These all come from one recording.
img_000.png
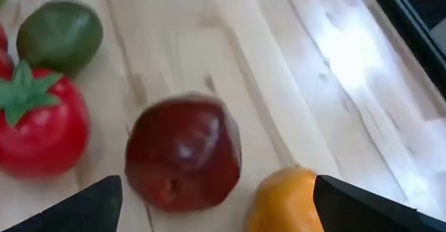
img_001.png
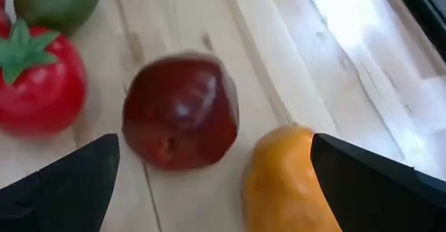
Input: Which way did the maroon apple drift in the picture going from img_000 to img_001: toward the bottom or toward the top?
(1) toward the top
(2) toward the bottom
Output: (1)
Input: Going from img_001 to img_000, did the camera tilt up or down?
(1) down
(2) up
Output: (2)
